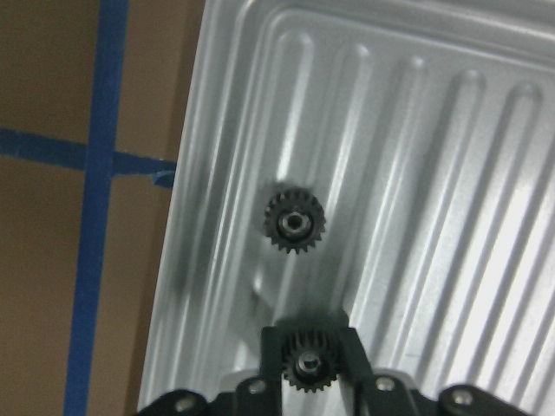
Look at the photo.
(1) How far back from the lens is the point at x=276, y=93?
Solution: 14.1 cm
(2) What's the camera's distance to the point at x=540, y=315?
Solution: 15.4 cm
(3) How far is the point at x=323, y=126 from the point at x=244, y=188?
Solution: 3.6 cm
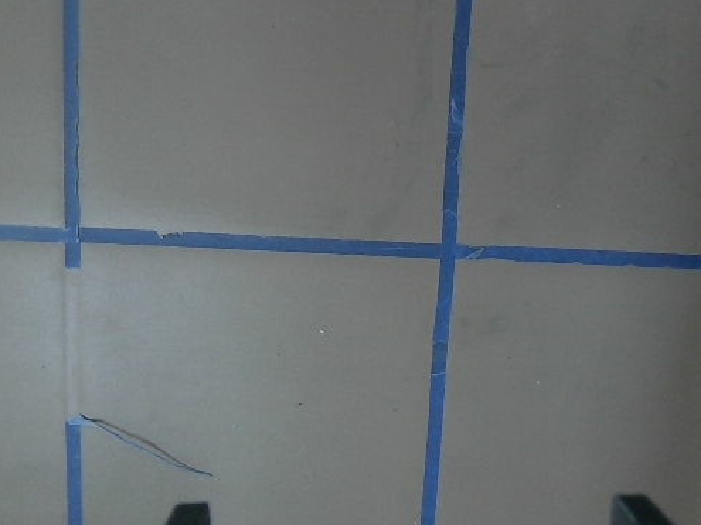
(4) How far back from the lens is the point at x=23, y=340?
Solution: 43.9 cm
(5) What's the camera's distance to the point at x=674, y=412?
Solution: 45.3 cm
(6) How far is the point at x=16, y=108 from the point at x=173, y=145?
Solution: 10.0 cm
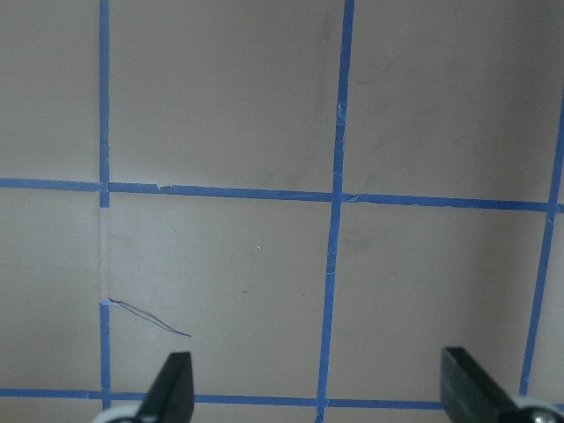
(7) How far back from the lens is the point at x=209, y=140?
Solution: 42.6 cm
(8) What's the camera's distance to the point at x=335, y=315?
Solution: 46.0 cm
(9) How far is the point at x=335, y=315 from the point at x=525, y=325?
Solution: 22.1 cm
